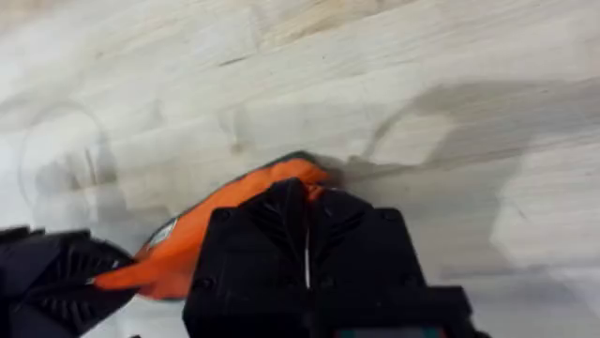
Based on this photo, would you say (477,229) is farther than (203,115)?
No

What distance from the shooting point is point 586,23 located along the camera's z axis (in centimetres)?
24.5

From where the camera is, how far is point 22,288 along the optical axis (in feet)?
0.888

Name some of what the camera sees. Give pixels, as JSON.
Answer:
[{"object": "orange fabric", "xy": [204, 222]}]

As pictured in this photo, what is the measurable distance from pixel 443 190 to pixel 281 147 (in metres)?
0.147

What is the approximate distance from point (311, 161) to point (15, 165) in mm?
412

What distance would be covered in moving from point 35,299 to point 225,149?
0.197m

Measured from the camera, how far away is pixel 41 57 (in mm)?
428

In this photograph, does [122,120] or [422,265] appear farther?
[122,120]

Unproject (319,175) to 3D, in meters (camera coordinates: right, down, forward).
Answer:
(0.012, 0.009, 0.284)

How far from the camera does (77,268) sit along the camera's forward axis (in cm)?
28.0

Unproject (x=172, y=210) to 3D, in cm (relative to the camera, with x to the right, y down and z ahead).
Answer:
(-14.2, 5.0, 37.0)

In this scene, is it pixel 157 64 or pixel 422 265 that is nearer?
pixel 422 265

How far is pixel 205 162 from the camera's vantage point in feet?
1.162

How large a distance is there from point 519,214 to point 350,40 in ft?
0.644

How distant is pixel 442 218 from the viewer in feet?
0.922

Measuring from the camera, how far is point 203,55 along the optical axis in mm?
350

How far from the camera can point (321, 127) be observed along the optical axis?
1.023 ft
